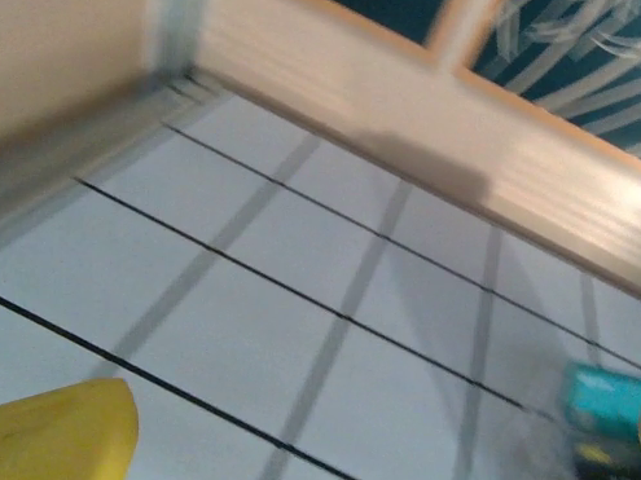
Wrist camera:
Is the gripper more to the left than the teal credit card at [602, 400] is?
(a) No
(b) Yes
b
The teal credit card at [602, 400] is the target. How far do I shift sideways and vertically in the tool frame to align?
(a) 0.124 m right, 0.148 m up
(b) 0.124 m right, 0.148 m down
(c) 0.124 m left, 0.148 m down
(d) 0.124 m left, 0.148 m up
b
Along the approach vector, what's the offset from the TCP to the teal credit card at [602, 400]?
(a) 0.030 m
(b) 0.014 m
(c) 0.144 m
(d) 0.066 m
c
